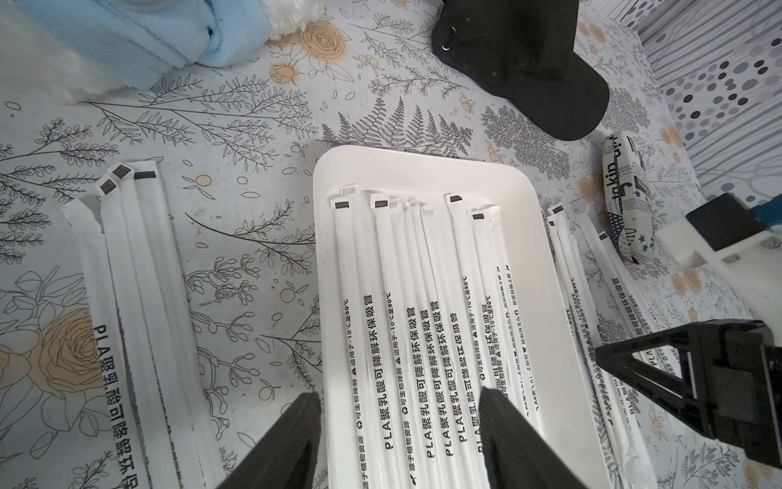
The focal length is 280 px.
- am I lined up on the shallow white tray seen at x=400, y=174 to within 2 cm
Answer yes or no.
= no
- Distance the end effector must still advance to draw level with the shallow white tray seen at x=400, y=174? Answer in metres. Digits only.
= 0.154
